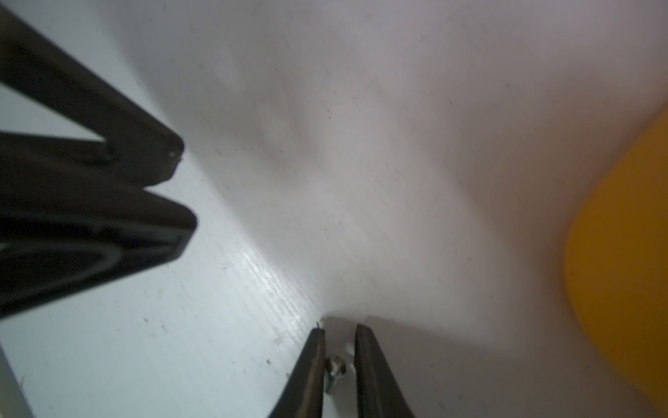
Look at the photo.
Looking at this photo, what's the depth of the spot at (293, 68)? That's 9.3 cm.
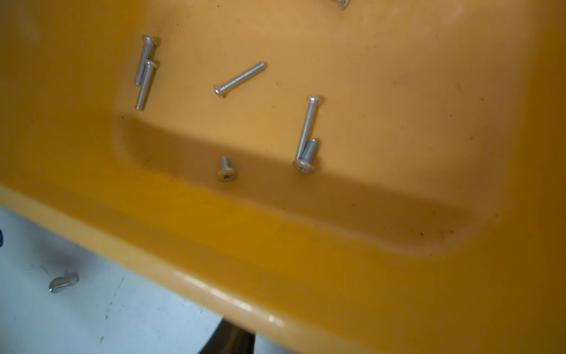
Looking at this photo, what's the depth of the spot at (412, 213)? That's 9.2 cm.
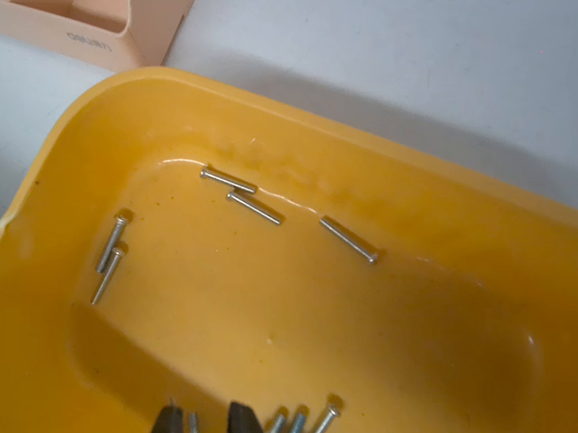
Looking at this photo, what's the depth of the spot at (327, 399)? That's 18.6 cm.
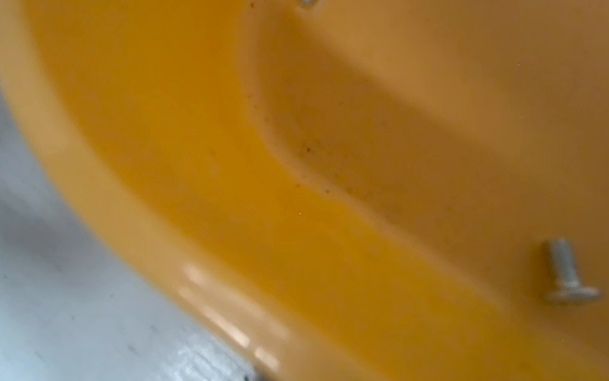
Looking at this photo, what's the depth of the spot at (519, 85)? That's 9.5 cm.
